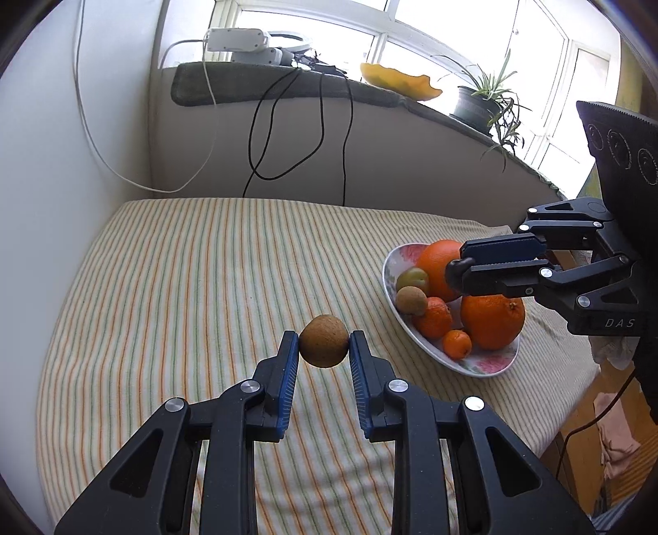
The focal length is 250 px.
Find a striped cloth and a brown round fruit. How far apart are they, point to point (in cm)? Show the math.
Striped cloth: at (186, 292), depth ≈ 20.5 cm
Brown round fruit: at (325, 337), depth ≈ 11.6 cm
Gap in the image plane ≈ 12.6 cm
Depth gap = 20.5 − 11.6 = 8.9 cm
Total distance = √(gap in the image plane² + depth gap²) = √(12.6² + 8.9²) = 15.4 cm
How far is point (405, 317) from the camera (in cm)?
20.5
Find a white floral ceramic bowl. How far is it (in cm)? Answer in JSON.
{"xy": [483, 363], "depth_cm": 18.8}
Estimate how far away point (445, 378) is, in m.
0.196
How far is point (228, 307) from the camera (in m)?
0.205
